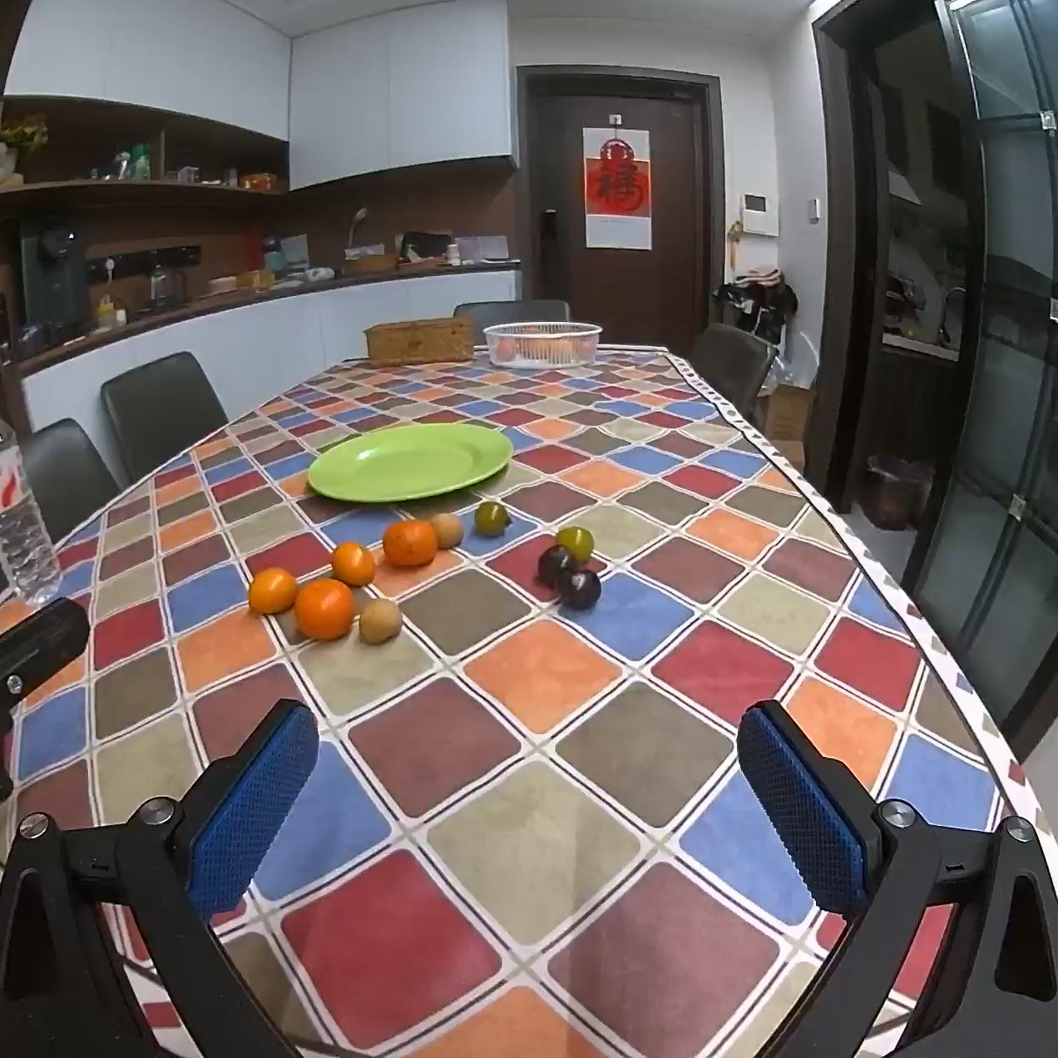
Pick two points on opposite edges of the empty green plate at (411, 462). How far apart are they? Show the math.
True size ≈ 22.0 cm
Edge pixels: (307, 477), (513, 447)
Apparent size = √((513 − 307)² + (477 − 447)²) = 208 px
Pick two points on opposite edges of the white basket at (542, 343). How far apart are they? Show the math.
True size ≈ 23.9 cm
Edge pixels: (486, 345), (598, 345)
Apparent size = 598 − 486 = 112 px
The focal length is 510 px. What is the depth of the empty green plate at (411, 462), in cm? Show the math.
Depth = focal length × true size ÷ apparent size = 510 × 22.0 ÷ 208 = 53.9 cm
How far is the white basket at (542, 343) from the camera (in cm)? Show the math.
Depth = focal length × true size ÷ apparent size = 510 × 23.9 ÷ 112 = 108.8 cm
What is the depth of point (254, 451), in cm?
64.9
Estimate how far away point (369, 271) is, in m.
2.040
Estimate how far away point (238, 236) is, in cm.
182.6
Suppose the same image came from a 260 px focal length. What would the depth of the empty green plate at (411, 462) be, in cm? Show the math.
Depth = focal length × true size ÷ apparent size = 260 × 22.0 ÷ 208 = 27.5 cm
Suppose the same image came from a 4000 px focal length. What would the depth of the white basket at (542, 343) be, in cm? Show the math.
Depth = focal length × true size ÷ apparent size = 4000 × 23.9 ÷ 112 = 853.6 cm
